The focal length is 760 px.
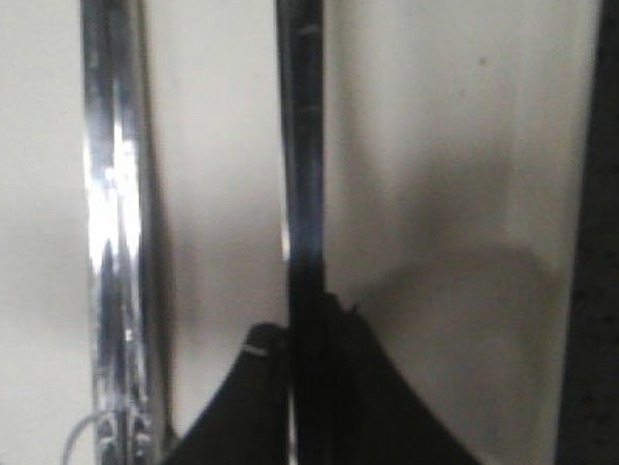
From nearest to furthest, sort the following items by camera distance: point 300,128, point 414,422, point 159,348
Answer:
point 414,422 → point 300,128 → point 159,348

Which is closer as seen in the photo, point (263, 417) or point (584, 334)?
point (263, 417)

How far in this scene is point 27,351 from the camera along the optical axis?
0.145m

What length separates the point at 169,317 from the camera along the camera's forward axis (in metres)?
0.139

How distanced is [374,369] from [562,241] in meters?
0.046

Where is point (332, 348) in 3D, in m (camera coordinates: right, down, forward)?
(0.003, 0.016, 0.105)

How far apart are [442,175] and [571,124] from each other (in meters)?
0.021

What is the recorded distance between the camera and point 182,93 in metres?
0.128

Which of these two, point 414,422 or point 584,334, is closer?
point 414,422

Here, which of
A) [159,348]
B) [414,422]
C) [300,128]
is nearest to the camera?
[414,422]

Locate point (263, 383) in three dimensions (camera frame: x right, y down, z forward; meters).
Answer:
(-0.006, 0.018, 0.094)

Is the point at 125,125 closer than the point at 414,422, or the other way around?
the point at 414,422

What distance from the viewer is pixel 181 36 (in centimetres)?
12.6

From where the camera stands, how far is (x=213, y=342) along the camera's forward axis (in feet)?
0.455

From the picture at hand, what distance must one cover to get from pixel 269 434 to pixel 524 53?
2.75 inches

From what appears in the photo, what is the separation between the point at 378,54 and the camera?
12.1 cm

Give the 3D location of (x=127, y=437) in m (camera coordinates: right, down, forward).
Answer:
(-0.034, 0.038, 0.145)

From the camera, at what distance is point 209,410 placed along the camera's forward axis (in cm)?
8.9

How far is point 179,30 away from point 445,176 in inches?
1.99

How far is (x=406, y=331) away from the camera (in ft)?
0.425

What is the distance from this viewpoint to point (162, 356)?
0.141 m
